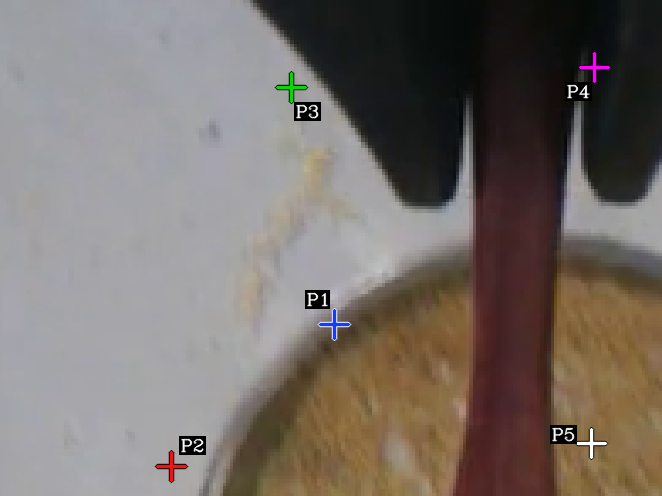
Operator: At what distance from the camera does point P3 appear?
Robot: 31.2 centimeters
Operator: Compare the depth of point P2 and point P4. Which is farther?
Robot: point P2
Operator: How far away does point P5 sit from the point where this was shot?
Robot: 24.9 centimeters
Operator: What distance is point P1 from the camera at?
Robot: 23.9 centimeters
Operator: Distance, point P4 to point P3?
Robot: 21.5 centimeters
